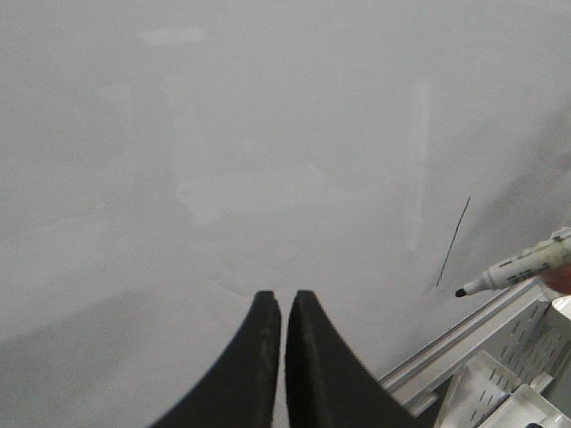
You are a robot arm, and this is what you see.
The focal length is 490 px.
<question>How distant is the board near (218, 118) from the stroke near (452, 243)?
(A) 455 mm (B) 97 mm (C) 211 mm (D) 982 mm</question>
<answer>(C)</answer>
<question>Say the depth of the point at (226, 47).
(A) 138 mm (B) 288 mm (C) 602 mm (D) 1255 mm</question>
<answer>(A)</answer>
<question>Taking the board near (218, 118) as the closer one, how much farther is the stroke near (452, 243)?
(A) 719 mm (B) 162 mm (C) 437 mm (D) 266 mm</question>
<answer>(B)</answer>
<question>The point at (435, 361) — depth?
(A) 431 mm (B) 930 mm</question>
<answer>(A)</answer>
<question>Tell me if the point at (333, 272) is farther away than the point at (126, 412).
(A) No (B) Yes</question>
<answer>(B)</answer>
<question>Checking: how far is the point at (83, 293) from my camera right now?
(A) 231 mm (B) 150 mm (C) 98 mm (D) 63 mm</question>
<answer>(B)</answer>
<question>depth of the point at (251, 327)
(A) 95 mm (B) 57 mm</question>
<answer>(A)</answer>
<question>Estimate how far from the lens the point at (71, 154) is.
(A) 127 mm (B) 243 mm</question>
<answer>(A)</answer>
